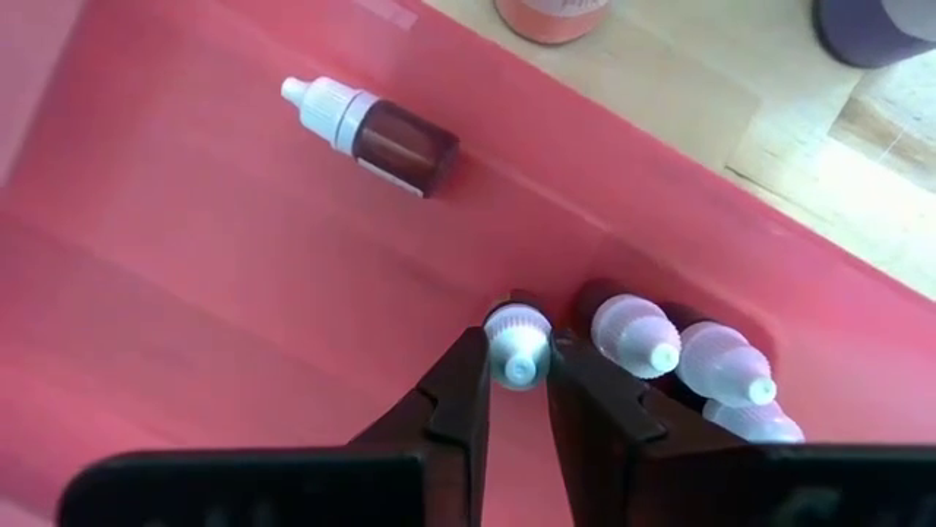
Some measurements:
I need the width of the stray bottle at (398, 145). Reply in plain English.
I'd put it at 17 millimeters.
